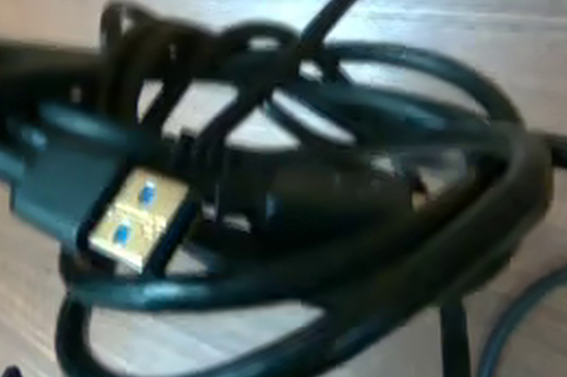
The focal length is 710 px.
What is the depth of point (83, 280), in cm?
12.2
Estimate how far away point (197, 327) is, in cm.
38.6
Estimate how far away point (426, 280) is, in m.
0.11
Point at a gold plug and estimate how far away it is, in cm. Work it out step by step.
Position in the image: (131, 223)
Opposite edges: (112, 257), (162, 175)
Size in the image = √((162 − 112)² + (257 − 175)²) = 96 px
Real size ≈ 1.7 cm
Depth = focal length × real size ÷ size in the image = 710 × 1.7 ÷ 96 = 12.6 cm
